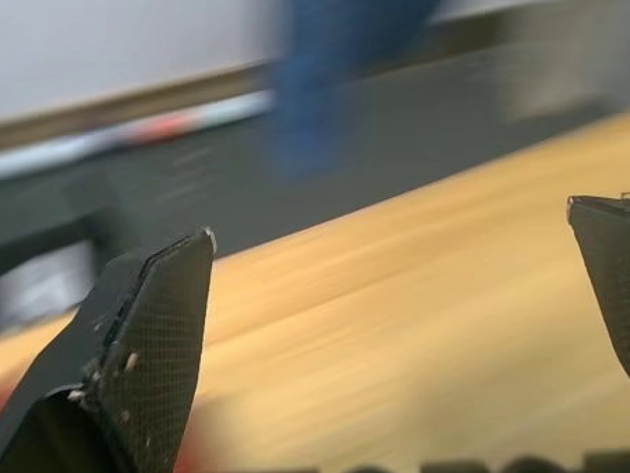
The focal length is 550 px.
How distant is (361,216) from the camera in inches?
8.74

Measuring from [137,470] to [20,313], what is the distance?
0.876 meters

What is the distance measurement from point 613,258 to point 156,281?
0.234 feet

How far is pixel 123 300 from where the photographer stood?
0.245 ft

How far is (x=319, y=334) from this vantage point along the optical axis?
7.80 inches

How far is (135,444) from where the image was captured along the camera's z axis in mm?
69

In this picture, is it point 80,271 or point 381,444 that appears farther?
point 80,271

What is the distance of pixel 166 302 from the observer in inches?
3.19

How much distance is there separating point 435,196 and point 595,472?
0.179 meters

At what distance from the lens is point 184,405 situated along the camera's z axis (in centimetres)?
8.5

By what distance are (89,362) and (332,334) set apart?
0.452ft

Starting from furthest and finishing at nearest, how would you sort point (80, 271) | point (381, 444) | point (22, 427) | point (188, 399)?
point (80, 271) → point (381, 444) → point (188, 399) → point (22, 427)

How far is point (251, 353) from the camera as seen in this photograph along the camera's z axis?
19.6cm

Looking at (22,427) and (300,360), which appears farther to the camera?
(300,360)

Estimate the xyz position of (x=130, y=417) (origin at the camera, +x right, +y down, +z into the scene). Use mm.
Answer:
(-22, 22, 68)

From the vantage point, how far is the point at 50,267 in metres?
0.863

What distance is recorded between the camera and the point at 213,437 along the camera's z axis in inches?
7.12

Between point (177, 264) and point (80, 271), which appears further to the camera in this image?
point (80, 271)

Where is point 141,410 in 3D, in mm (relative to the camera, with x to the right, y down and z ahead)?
(-21, 22, 71)

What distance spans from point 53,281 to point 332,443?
30.73 inches

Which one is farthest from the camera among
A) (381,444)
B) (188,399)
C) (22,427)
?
(381,444)

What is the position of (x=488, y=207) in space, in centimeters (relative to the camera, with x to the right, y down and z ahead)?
(7.1, -1.2, 21.9)
